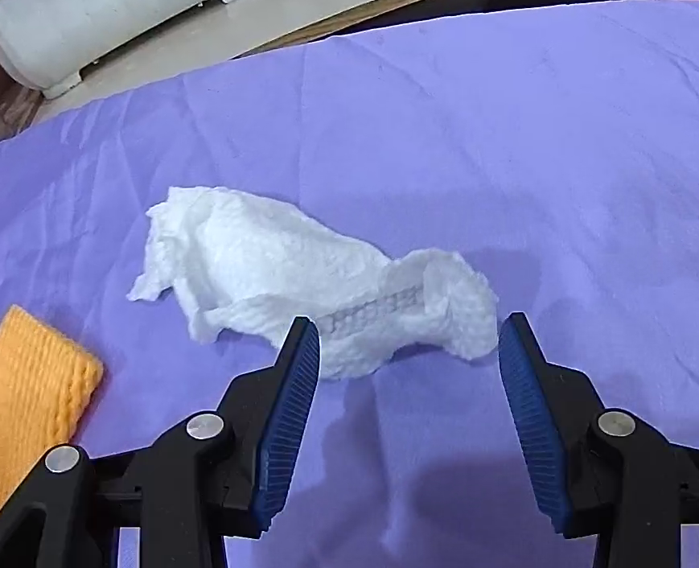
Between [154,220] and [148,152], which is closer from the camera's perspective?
[154,220]

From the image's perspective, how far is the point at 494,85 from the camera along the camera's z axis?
0.703 feet

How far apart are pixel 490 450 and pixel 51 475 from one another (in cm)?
10.9

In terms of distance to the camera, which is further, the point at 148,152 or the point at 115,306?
the point at 148,152

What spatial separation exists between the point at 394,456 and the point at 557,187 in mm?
113

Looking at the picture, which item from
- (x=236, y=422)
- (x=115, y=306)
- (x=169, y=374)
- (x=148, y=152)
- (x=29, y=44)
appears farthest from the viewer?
(x=29, y=44)

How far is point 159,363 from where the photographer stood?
0.185 meters

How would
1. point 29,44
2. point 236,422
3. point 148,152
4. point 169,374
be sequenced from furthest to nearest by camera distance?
point 29,44, point 148,152, point 169,374, point 236,422

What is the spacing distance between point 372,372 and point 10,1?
54.0 cm

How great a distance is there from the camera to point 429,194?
19.0 cm

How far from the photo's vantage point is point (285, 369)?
0.336 ft

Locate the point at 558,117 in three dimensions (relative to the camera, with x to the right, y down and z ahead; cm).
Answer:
(8.9, -7.0, 19.1)

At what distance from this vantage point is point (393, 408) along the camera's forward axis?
14.8 centimetres

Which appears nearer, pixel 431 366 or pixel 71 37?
pixel 431 366

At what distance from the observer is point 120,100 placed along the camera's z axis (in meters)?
0.324

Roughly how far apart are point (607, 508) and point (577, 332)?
0.085 meters

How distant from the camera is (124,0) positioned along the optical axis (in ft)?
1.416

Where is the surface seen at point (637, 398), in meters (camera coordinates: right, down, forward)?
(0.080, 0.036, 0.124)

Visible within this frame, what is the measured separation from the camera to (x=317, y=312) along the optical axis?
0.156 metres

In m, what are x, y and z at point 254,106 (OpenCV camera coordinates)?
(-0.054, -0.096, 0.260)

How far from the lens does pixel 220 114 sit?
266 millimetres

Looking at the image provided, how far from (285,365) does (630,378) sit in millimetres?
97

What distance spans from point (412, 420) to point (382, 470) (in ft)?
0.058
